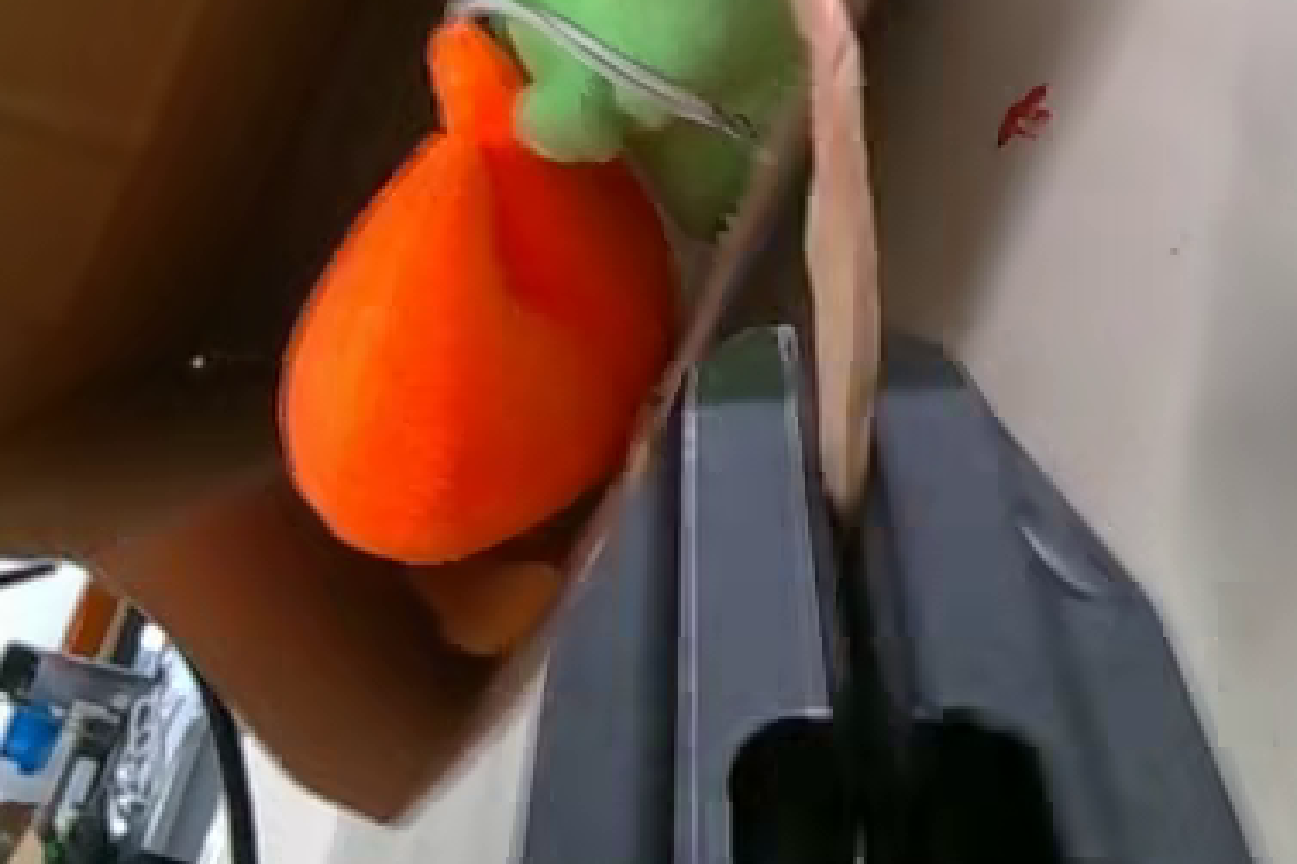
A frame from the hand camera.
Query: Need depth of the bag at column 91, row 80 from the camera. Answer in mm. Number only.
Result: 231
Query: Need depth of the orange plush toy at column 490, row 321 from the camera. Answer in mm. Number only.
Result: 187
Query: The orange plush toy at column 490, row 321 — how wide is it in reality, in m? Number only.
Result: 0.049
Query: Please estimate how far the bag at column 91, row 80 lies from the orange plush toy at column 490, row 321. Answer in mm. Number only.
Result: 95
